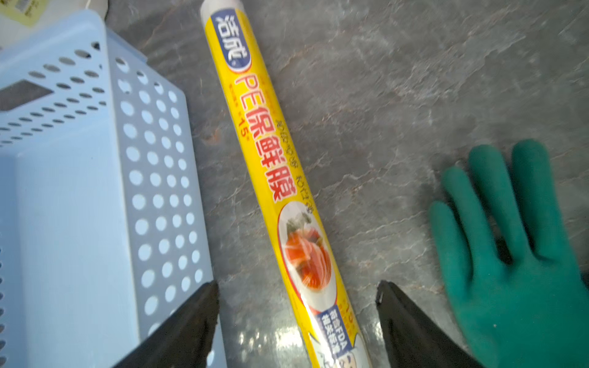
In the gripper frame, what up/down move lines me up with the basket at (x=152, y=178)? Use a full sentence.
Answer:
The up/down move of the end effector in its own frame that lines it up with the basket at (x=152, y=178) is 1.0 inches up.
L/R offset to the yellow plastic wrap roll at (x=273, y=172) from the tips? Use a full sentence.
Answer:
The off-center distance of the yellow plastic wrap roll from the gripper centerline is 0.6 inches to the left.
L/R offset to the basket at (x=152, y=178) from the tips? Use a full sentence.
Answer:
The off-center distance of the basket from the gripper centerline is 3.9 inches to the left.
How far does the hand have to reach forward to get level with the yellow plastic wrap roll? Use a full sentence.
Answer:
The along-axis distance from the fingertips to the yellow plastic wrap roll works out to 2.7 inches.
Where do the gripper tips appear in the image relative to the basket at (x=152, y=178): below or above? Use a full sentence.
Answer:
The gripper tips appear below the basket at (x=152, y=178) in the image.
